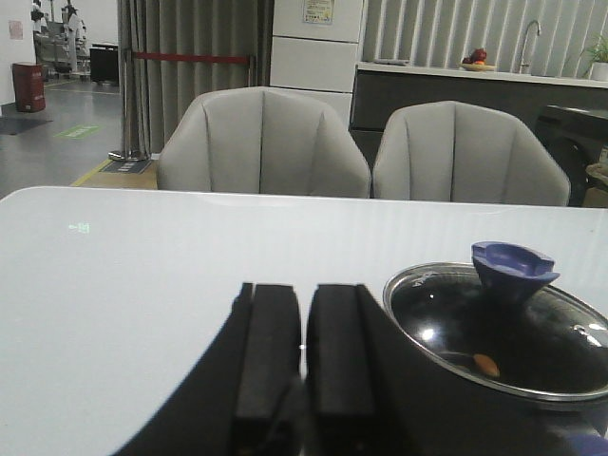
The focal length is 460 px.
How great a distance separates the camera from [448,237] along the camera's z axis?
754mm

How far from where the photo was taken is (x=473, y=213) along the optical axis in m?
0.878

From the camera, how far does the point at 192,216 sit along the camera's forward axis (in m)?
0.753

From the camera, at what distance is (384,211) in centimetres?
84.5

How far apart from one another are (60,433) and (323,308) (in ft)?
1.046

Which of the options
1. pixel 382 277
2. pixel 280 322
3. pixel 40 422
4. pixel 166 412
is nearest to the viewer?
pixel 166 412

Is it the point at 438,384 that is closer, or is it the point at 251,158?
the point at 438,384

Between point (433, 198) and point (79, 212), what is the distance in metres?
0.842

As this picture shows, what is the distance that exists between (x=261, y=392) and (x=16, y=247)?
636 millimetres

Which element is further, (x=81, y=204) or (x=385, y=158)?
(x=385, y=158)

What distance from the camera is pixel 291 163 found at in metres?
1.155

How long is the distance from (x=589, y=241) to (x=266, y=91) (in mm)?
778

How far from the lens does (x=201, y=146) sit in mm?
1081

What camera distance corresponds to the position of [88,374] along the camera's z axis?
389mm

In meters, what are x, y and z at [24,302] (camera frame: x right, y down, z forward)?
(-0.288, 0.098, 0.483)

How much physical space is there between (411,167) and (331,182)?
0.738ft

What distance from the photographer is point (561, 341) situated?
1.060 ft

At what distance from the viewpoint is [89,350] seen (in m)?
0.420

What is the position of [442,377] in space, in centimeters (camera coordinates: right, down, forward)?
(2.3, 2.8, 7.8)

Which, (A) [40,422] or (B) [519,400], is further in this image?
(A) [40,422]

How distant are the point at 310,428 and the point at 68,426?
1.092 feet

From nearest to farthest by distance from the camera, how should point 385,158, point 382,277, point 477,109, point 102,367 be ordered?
point 102,367
point 382,277
point 385,158
point 477,109

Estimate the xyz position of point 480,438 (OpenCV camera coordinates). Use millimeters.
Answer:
(24, 32, 65)
